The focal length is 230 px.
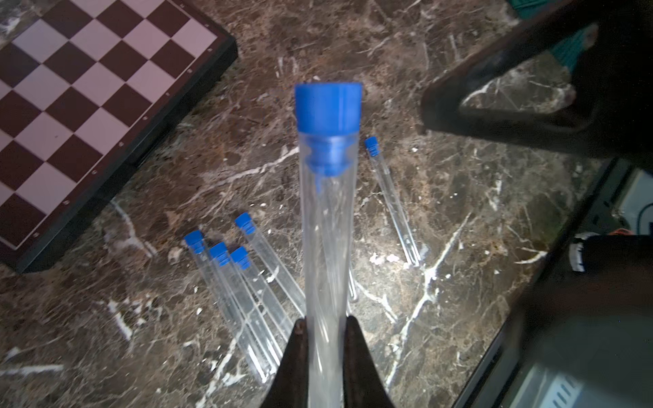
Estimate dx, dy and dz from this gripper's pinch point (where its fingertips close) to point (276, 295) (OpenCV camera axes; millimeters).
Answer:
(-48, 49, 151)

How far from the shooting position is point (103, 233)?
226 millimetres

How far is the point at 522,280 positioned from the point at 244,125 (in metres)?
0.407

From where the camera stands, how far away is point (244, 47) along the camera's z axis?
28.7cm

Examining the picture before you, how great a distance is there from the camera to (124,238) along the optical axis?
22.9cm

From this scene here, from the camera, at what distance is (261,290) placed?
0.796ft

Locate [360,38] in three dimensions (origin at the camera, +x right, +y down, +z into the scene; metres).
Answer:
(0.055, -0.210, 0.322)

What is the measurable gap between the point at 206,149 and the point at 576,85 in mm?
283

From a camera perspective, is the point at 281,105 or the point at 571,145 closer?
the point at 571,145

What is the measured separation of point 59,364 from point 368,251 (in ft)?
1.010

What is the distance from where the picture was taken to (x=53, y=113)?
0.209 meters

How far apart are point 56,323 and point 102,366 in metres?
0.055

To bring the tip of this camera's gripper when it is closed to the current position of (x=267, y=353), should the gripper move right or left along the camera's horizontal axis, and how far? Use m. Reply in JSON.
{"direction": "left", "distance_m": 0.055}

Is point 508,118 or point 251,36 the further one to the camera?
point 251,36

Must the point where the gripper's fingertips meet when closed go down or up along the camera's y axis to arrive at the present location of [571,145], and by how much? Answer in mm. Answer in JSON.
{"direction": "up", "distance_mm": 68}

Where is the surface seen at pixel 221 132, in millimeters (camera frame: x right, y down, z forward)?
(-115, -70, 265)

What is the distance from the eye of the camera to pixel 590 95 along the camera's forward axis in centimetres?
7.6

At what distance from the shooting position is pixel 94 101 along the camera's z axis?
218mm

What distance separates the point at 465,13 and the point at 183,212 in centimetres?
49.1

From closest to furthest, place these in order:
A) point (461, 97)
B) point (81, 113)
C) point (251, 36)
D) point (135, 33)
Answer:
point (461, 97) < point (81, 113) < point (135, 33) < point (251, 36)

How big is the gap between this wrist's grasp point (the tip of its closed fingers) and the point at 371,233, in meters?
0.193

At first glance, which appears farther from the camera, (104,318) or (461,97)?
(104,318)

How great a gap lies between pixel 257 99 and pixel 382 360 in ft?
1.049

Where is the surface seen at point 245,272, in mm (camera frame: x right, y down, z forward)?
(-80, 74, 242)

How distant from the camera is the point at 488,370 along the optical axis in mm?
277

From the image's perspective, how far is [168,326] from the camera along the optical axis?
223mm

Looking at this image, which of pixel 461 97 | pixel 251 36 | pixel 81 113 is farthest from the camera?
pixel 251 36
